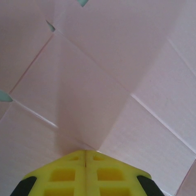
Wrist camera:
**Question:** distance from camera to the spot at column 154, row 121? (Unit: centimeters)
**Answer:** 11.4 cm or so.

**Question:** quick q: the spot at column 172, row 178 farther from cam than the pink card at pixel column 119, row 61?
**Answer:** Yes

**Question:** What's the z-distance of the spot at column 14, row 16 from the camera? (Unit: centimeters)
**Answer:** It's about 6.8 cm away.

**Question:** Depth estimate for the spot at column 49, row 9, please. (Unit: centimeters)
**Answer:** I'd say 7.4 cm.

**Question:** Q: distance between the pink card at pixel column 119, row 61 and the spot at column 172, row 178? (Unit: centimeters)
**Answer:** ~10.4 cm

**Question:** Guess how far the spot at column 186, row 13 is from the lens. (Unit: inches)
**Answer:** Depth: 4.4 in.

